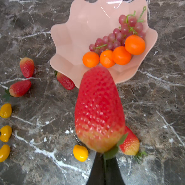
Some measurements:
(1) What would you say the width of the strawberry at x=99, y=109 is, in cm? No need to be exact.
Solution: 4
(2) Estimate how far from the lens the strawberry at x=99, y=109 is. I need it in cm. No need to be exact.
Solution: 7
